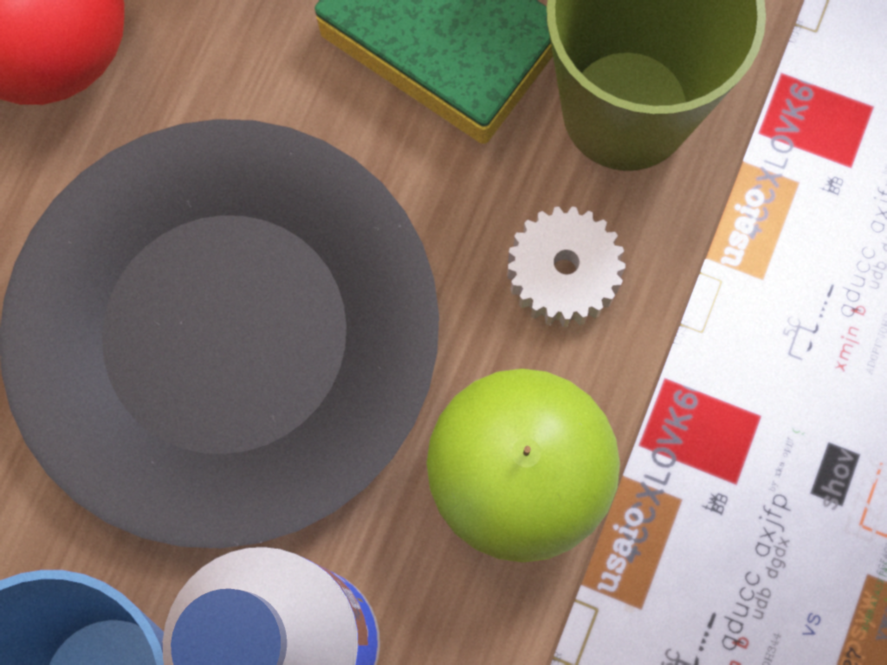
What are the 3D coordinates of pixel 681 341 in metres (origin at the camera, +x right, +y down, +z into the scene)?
(0.237, 0.009, 1.339)

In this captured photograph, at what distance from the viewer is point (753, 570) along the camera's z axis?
1287mm

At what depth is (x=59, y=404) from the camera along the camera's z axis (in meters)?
0.556

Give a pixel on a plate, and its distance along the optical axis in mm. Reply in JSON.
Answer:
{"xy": [219, 333], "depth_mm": 570}

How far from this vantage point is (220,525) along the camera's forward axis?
541 mm

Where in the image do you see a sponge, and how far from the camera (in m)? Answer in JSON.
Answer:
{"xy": [447, 52], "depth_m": 0.572}

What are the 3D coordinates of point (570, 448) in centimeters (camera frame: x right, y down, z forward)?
(4.7, 4.3, 49.3)

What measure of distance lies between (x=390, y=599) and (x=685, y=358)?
2.737 ft

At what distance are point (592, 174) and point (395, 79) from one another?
0.096 metres

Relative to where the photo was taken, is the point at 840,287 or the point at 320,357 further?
the point at 840,287

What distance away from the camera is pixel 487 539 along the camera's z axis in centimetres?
50.2

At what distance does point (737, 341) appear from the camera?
1338 millimetres

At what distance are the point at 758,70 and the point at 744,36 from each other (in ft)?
0.287

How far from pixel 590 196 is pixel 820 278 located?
2.719 feet

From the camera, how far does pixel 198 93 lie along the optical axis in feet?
1.965

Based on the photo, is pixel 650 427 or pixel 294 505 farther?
pixel 650 427

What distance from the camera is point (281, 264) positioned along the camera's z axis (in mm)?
576

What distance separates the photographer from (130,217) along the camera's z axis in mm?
576

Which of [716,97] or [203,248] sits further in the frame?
[203,248]
